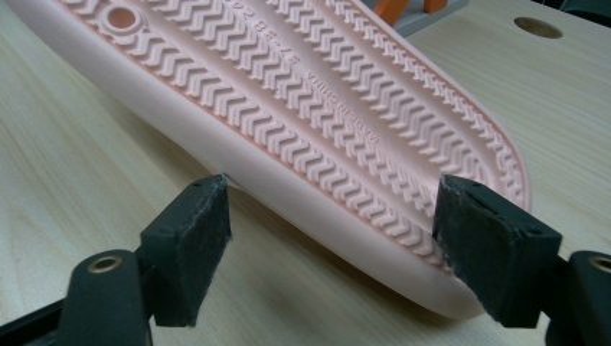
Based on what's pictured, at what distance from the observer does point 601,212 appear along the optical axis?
16.9 centimetres

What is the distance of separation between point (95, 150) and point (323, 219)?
0.434 ft

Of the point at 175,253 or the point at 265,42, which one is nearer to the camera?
the point at 175,253

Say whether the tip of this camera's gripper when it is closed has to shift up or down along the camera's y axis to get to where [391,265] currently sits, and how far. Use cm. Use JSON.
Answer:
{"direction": "down", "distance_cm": 2.1}

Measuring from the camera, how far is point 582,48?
0.31 m

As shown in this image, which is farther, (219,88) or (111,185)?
(111,185)

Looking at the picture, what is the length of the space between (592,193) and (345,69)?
0.545 feet

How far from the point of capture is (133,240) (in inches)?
5.10

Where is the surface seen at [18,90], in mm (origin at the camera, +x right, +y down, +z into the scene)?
(-167, -48, 181)

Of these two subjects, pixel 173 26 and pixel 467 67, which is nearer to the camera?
pixel 173 26

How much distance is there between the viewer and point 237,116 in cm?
9.3

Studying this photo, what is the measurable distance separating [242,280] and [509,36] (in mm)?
344

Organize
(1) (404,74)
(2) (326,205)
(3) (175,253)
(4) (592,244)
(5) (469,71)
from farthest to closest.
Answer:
(5) (469,71)
(4) (592,244)
(1) (404,74)
(2) (326,205)
(3) (175,253)

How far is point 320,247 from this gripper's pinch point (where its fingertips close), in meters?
0.04

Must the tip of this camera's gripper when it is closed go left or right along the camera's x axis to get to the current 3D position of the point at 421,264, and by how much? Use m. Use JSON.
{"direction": "right", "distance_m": 0.026}

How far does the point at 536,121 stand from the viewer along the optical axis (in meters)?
0.22

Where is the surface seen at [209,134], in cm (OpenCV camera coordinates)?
(-2.8, -1.1, 9.1)

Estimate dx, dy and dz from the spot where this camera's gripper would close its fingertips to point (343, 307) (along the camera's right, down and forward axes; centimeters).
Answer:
(0.6, 4.6, 0.9)

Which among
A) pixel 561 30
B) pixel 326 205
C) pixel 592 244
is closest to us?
pixel 326 205

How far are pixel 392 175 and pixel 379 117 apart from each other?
0.03m

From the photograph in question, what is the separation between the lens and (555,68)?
0.28 meters

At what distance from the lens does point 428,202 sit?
105 mm

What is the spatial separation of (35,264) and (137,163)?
0.189ft

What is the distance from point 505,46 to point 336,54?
253 mm

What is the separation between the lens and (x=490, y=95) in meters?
0.23

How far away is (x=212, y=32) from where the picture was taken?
10.4cm

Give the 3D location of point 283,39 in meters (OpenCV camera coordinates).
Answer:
(-0.009, -0.055, 0.128)
